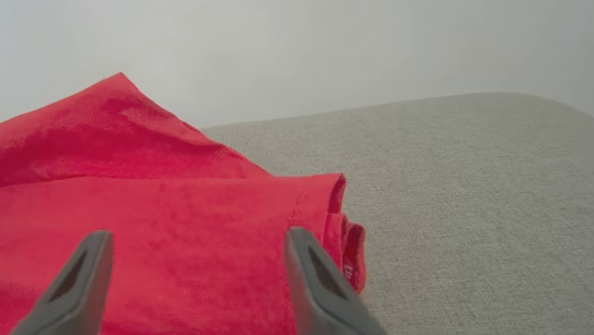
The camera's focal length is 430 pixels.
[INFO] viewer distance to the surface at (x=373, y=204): 30.8 cm
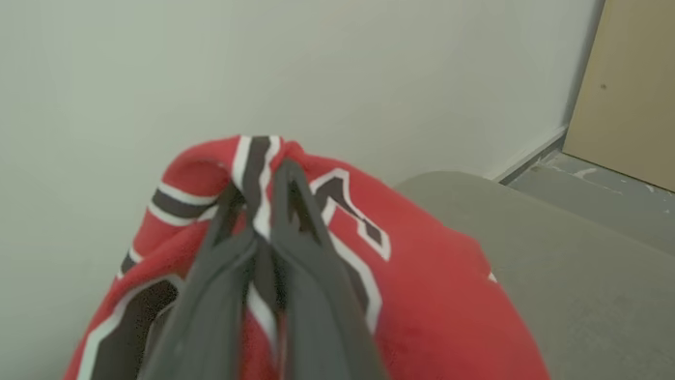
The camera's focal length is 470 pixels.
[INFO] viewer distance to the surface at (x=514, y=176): 124.8 cm
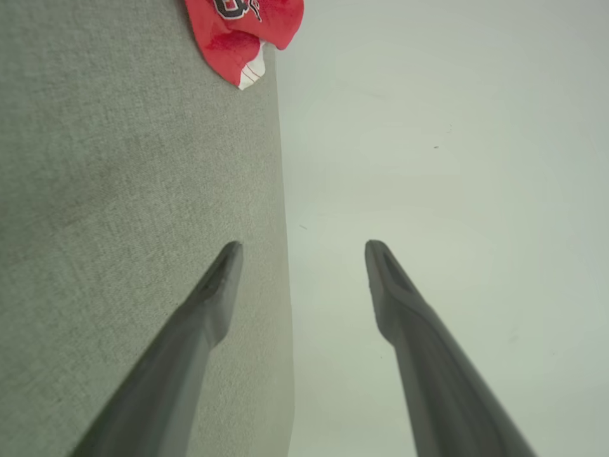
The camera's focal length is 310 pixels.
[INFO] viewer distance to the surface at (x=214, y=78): 20.2 cm
